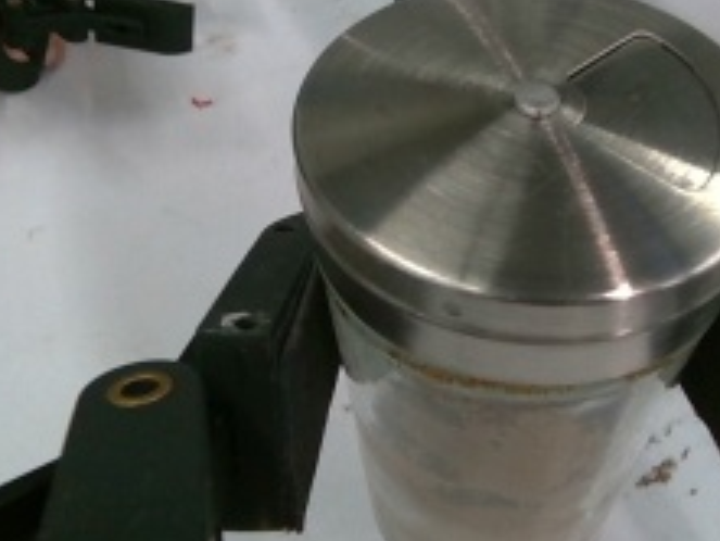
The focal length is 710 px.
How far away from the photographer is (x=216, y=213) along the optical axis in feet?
1.053

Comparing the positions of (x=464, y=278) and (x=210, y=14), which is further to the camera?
(x=210, y=14)

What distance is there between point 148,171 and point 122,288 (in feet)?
0.222

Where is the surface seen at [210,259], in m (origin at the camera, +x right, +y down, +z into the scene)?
(-0.062, -0.005, 0.305)

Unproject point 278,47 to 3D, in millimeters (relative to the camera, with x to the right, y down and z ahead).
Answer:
(-45, -126, 398)

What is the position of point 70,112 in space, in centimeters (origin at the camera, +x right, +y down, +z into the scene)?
(-14.5, -8.0, 36.9)

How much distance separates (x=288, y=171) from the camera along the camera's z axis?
13.22 inches

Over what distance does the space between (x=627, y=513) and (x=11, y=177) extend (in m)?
0.298

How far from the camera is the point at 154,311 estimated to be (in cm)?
29.0

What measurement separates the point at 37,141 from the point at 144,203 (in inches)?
2.90

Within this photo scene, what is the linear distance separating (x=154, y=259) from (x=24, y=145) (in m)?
0.105

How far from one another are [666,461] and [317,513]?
0.392 feet

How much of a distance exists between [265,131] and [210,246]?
0.246ft

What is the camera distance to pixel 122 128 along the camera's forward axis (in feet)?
1.182

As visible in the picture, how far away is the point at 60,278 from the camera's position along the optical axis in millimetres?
303

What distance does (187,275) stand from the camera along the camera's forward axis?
300 mm

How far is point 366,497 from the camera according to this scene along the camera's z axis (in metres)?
0.239

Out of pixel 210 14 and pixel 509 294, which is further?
pixel 210 14

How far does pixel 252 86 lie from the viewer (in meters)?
0.376

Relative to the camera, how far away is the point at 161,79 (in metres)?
0.383

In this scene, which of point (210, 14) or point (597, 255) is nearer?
point (597, 255)
